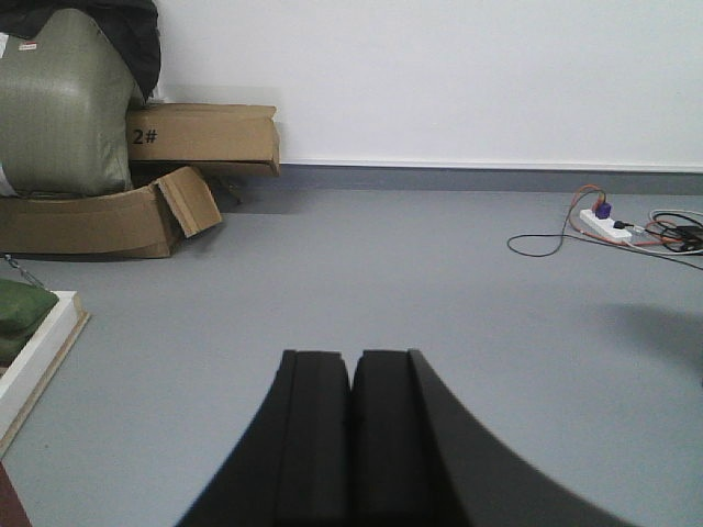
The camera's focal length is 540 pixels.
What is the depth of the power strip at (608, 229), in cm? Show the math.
Physical span ≈ 21.5 cm
Edges: (581, 209), (625, 241)
Span in pixels = √((625 - 581)² + (241 - 209)²) = 54 px
Distance = focal length × physical span / span in pixels = 540 × 21.5 / 54 = 215.0 cm
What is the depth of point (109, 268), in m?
1.775
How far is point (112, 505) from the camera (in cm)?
106.7
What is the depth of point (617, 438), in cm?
122.8
